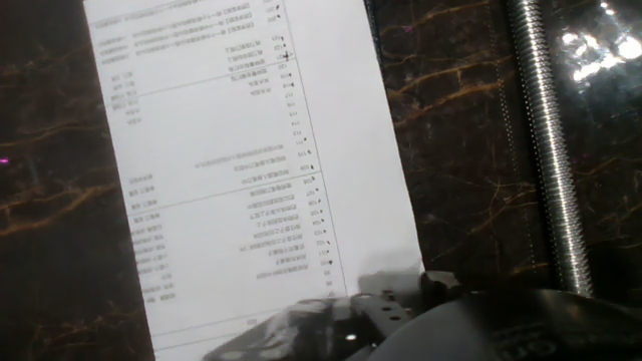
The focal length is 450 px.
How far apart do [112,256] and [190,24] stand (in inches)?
5.26

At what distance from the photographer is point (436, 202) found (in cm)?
24.8

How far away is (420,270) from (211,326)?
0.378 feet

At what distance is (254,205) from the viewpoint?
24.5 centimetres

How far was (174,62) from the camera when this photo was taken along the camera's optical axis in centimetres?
25.1

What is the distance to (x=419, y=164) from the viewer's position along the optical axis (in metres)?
0.25

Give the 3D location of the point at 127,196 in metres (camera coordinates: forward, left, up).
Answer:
(0.248, 0.109, -0.007)

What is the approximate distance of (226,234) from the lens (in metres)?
0.24

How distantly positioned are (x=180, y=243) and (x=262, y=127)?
0.08m

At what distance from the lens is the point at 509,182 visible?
24.8 cm

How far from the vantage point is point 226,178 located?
24.6 centimetres

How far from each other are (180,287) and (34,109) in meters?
0.13

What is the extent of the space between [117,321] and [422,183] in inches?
7.09

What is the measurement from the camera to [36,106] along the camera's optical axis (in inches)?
9.95

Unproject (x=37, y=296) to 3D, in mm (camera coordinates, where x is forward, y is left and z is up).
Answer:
(246, 156, -61)

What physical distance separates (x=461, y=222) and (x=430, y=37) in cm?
10.4

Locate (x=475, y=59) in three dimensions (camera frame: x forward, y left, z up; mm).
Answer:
(253, -82, 69)

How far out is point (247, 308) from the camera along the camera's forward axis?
24.2cm
